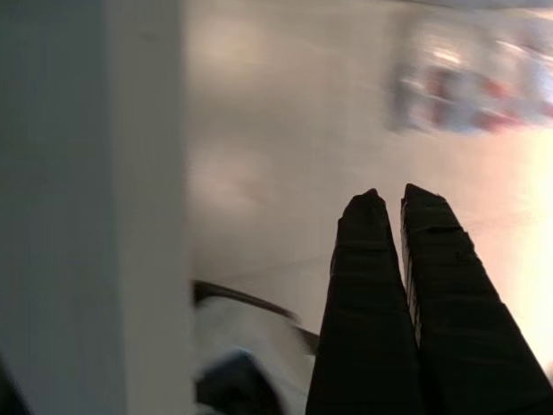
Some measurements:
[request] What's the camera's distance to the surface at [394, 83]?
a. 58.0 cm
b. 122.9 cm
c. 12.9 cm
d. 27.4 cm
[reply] b. 122.9 cm
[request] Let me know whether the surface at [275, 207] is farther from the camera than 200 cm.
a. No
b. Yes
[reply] a. No
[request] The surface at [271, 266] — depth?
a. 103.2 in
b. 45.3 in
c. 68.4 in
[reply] b. 45.3 in
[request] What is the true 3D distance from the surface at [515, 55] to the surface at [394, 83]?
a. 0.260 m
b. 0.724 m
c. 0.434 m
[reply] a. 0.260 m
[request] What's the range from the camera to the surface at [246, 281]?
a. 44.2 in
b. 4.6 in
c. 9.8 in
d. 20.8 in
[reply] a. 44.2 in
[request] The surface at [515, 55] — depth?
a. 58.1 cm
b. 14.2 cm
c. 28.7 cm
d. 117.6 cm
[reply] d. 117.6 cm
